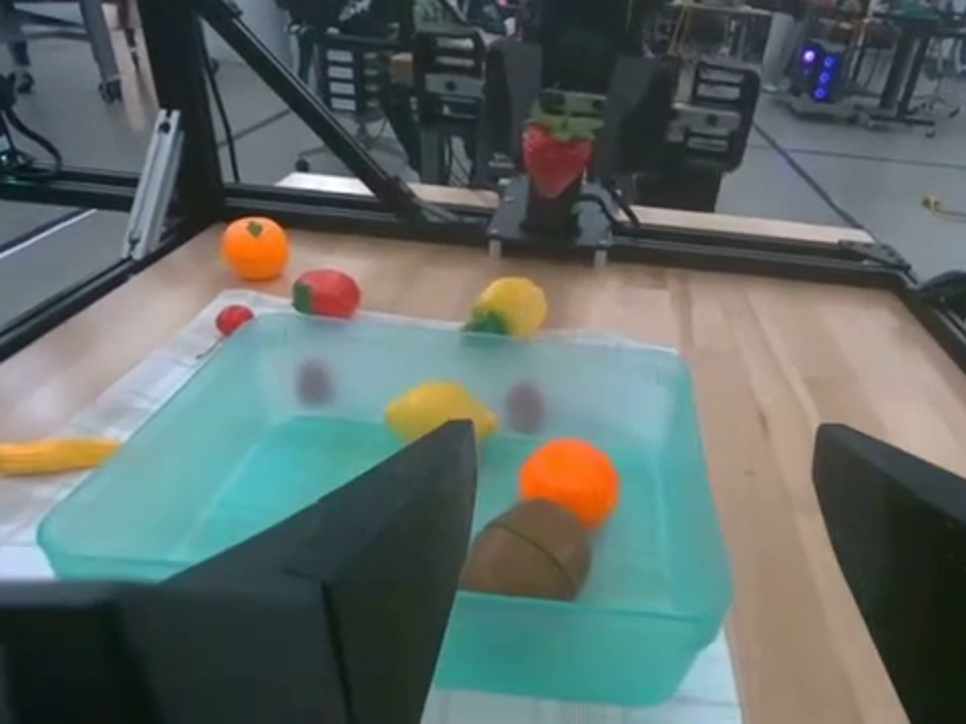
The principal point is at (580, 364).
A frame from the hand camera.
from the fingertips to the brown kiwi, what's the x, y, z offset in meters? axes are x right, y up, z backward. (-0.029, -0.061, -0.161)
